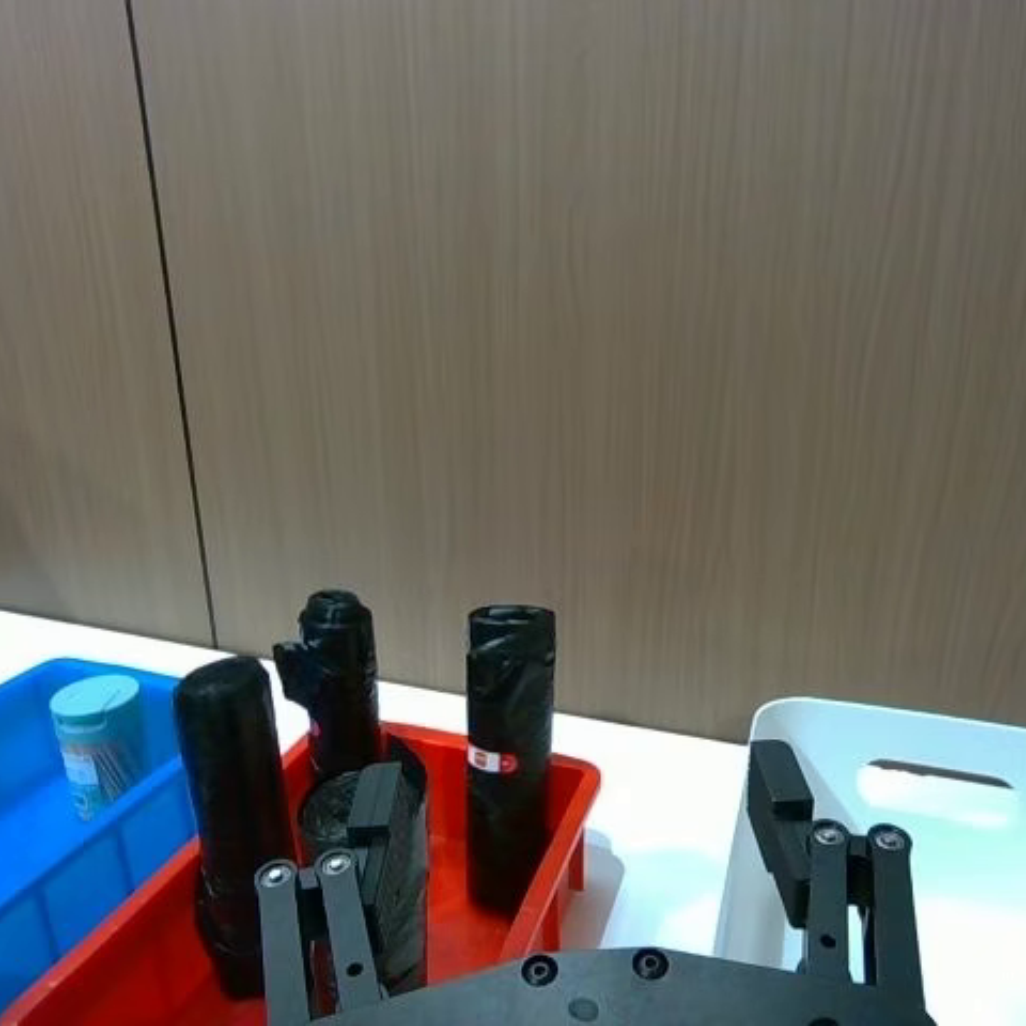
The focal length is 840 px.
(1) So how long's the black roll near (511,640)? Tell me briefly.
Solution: Maybe 16 centimeters.
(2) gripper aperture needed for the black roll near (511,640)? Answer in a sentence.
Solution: It measures about 4 centimeters.
